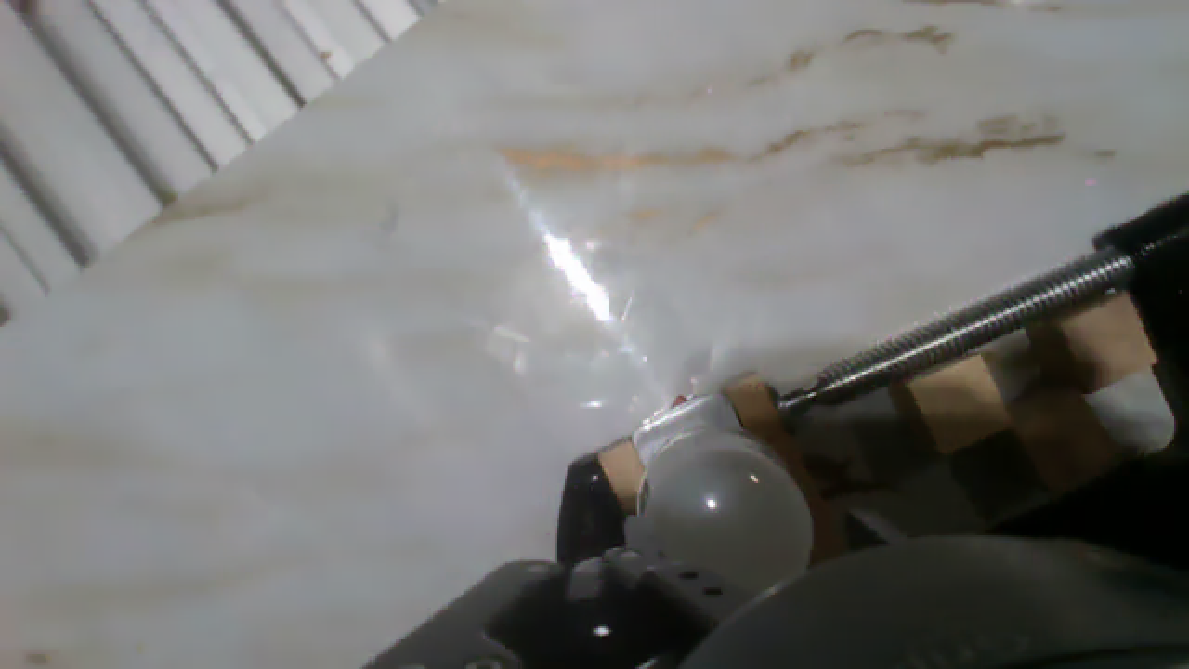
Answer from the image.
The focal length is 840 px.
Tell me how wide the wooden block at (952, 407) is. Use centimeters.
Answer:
3.2
